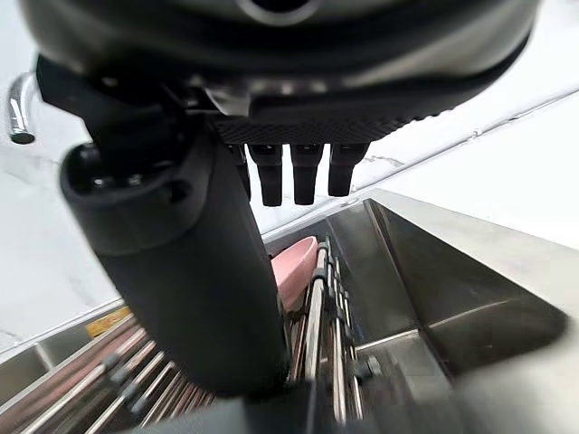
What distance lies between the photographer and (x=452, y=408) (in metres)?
0.078

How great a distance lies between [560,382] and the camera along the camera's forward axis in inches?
2.43

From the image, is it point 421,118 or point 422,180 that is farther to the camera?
point 422,180

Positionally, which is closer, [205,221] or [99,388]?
[205,221]

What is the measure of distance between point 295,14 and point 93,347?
37.7 cm

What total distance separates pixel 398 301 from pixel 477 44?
376mm

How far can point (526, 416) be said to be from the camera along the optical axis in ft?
0.204

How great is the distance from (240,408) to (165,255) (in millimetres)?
60

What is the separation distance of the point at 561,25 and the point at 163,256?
2.110 feet

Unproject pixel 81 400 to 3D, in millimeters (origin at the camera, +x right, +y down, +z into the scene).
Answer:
(-167, 142, 210)

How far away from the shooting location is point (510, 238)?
0.109 m

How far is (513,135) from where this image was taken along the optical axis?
1.406ft

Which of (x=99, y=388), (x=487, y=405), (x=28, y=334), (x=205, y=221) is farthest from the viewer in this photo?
(x=28, y=334)

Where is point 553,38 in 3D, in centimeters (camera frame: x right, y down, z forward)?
(40.5, -28.4, 40.7)

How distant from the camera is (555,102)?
1.360 feet

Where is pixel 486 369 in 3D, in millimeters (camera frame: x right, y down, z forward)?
(58, 45, 81)

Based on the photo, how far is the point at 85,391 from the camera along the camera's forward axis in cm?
21.6

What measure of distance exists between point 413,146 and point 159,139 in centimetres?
48.9

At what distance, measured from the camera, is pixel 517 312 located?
0.280 ft

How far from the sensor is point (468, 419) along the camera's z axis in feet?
0.249

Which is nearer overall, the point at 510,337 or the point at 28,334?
the point at 510,337

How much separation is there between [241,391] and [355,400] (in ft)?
0.361

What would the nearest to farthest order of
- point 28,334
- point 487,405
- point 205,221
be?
point 205,221 < point 487,405 < point 28,334
